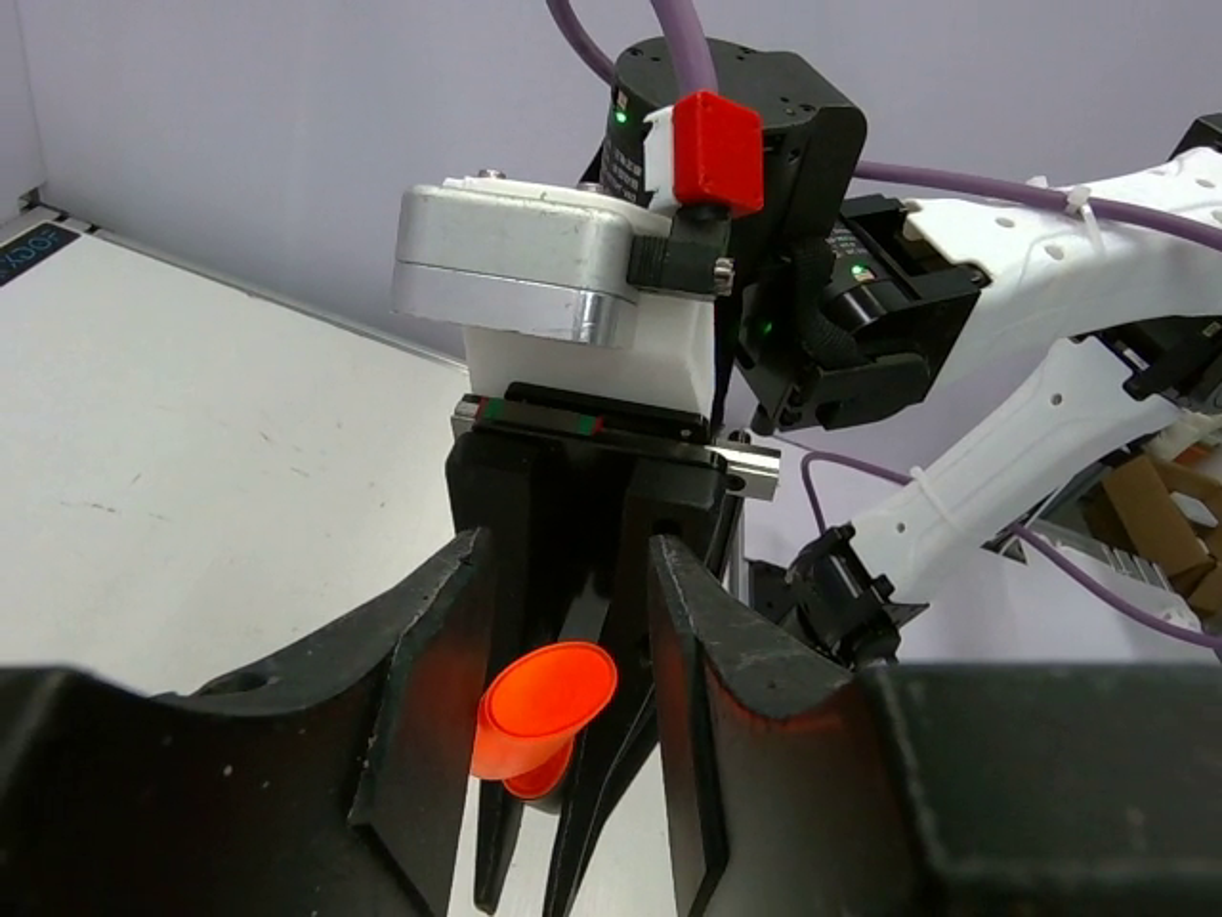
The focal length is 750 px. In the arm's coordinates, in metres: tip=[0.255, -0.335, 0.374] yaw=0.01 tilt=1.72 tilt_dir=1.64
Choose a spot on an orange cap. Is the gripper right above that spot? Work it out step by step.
Orange cap: pixel (545, 698)
Where the gripper would land: below the image
Gap right in the image: about 0.000 m
Gap up in the image: about -0.028 m (as if seen from straight overhead; perspective puts the point's pixel above the landing spot)
Image right, in the arm's axes = (cos(yaw), sin(yaw)) = (cos(0.01), sin(0.01)) = (1.000, 0.010)
Image up, in the arm's axes = (-sin(yaw), cos(yaw)) = (-0.010, 1.000)
Move = gap right * image right + gap up * image up = 0.000 * (1.000, 0.010) + (-0.028) * (-0.010, 1.000) = (0.000, -0.028) m
Goal = tip + move = (0.255, -0.335) + (0.000, -0.028) = (0.255, -0.363) m
Length of the move = sqrt(0.000^2 + (-0.028)^2) = 0.028 m
Lined up (within 0.02 m)? 0.028 >= 0.02, so no
